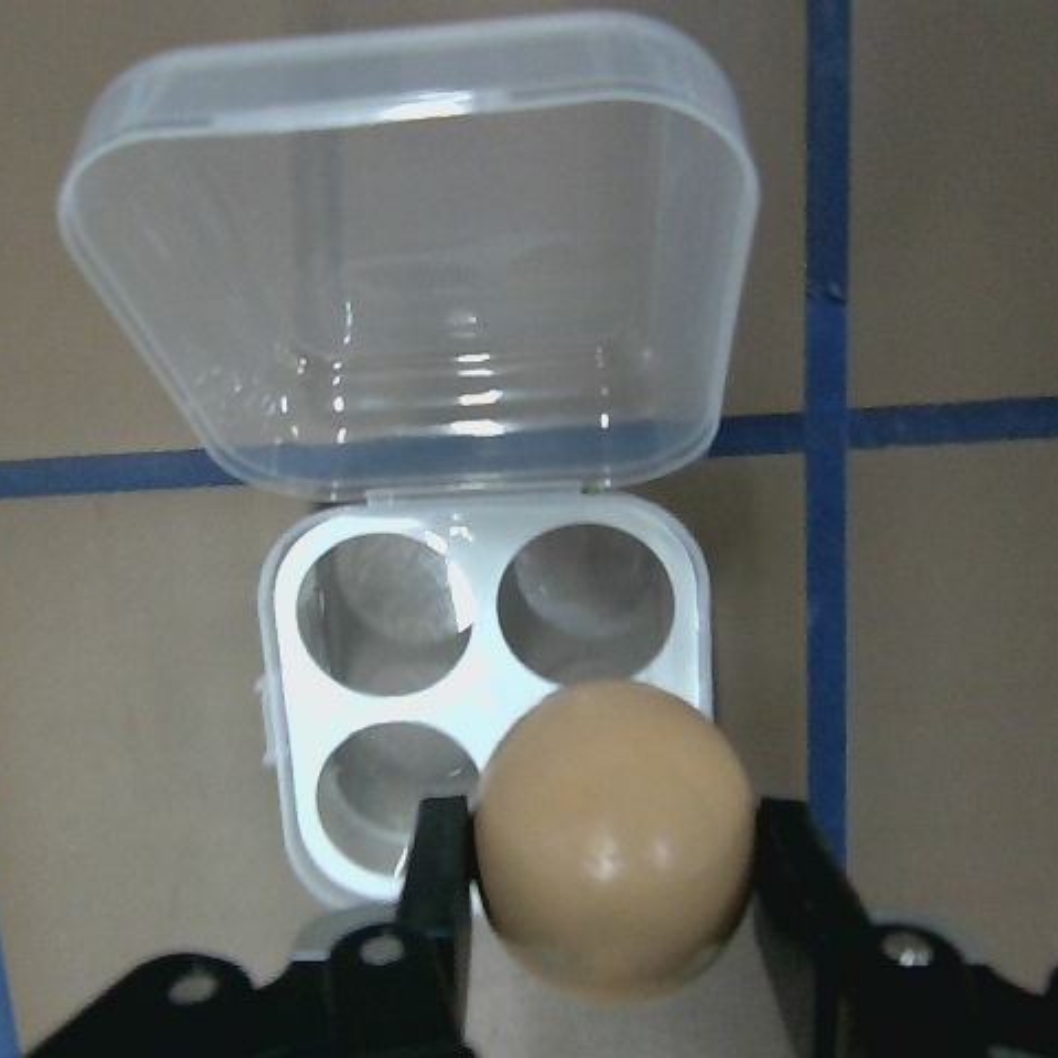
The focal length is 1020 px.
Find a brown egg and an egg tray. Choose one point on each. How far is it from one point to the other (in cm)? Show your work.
Brown egg: at (587, 915), depth: about 13.4 cm
Egg tray: at (422, 618), depth: about 27.1 cm
Difference across the image: about 4.4 cm
Depth difference = 27.1 - 13.4 = 13.7 cm
Distance = sqrt(difference across the image^2 + depth difference^2) = sqrt(4.4^2 + 13.7^2) = 14.4 cm
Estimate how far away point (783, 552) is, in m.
0.27
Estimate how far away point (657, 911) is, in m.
0.13
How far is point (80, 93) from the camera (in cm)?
26.2
